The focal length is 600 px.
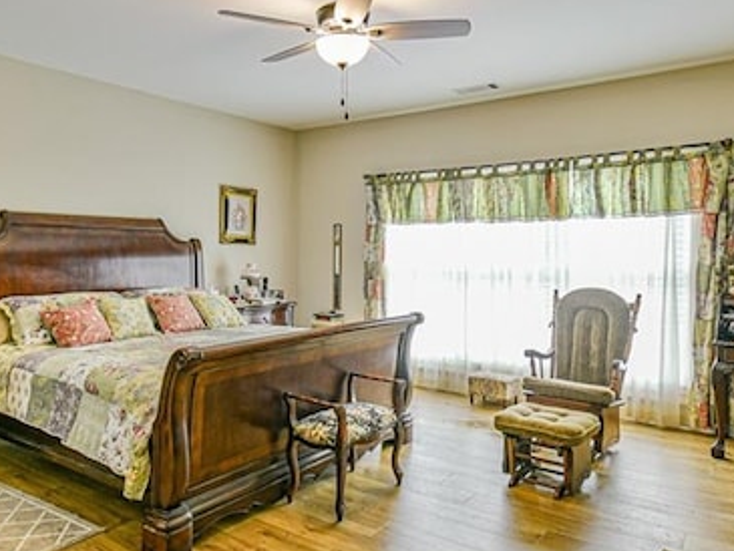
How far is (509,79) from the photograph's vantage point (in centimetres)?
504

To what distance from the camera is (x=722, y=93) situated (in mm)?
4645

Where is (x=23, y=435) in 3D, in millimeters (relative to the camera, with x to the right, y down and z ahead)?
(-2102, 973, 3591)

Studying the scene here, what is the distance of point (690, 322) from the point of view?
4800 millimetres

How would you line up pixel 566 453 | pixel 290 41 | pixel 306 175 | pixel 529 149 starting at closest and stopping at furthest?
pixel 566 453, pixel 290 41, pixel 529 149, pixel 306 175

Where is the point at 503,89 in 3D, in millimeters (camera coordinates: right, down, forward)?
(1188, -1638, 5339)

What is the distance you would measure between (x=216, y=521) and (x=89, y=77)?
12.3ft

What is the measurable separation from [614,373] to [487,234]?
2.01 metres

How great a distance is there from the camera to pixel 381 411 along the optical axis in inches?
140

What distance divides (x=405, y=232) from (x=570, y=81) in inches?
82.9

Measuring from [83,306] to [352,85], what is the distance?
9.35 feet

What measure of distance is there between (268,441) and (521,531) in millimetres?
1355

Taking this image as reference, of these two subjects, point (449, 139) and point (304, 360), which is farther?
point (449, 139)

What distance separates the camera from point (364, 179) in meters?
6.49

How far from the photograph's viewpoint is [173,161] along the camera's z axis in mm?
5613

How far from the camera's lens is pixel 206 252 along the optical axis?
19.7 feet

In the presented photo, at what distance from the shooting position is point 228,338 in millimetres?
4386

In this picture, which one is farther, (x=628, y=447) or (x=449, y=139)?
(x=449, y=139)

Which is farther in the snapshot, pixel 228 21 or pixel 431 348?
pixel 431 348

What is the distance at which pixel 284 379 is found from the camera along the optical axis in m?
3.35

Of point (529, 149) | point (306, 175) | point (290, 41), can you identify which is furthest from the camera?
point (306, 175)

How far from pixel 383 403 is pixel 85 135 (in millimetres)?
3254

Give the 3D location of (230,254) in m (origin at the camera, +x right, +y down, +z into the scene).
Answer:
(-1.45, -0.23, 6.27)
